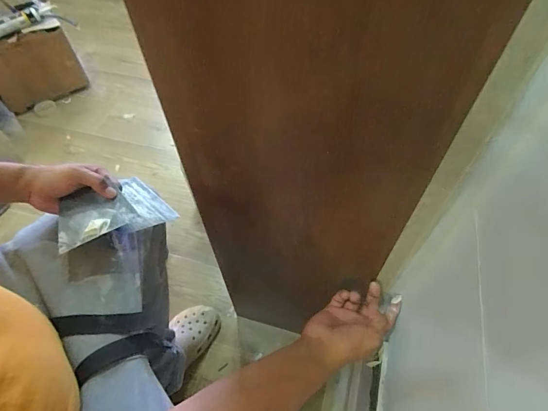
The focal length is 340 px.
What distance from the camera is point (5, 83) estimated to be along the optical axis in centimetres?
129.2

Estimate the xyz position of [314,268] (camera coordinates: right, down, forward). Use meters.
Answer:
(0.068, 0.107, 0.573)

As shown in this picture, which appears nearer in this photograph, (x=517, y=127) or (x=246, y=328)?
(x=517, y=127)

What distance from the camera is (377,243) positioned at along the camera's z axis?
45.4 centimetres

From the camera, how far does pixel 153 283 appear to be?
22.59 inches

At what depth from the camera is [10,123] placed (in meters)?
1.447

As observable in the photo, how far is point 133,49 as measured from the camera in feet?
5.510

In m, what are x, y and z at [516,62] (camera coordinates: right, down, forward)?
(0.163, -0.096, 0.226)

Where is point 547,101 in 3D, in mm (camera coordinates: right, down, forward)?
(194, -74, 240)

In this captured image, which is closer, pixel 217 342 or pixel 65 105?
pixel 217 342

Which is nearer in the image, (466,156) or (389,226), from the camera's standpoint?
(466,156)

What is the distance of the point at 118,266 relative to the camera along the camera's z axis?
504 mm

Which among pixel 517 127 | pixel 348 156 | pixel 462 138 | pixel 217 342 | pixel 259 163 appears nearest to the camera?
pixel 517 127

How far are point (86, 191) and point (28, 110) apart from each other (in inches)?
49.90

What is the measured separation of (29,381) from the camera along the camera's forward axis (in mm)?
312

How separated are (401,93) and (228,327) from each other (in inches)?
31.73

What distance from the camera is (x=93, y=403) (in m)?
0.381

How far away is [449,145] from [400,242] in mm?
165

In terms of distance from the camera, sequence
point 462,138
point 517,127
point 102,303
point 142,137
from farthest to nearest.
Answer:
1. point 142,137
2. point 102,303
3. point 462,138
4. point 517,127

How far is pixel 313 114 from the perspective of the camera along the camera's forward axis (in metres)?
0.314

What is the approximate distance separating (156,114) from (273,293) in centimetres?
102.5

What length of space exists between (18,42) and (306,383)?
1608 mm

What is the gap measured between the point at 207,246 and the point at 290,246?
1.880ft
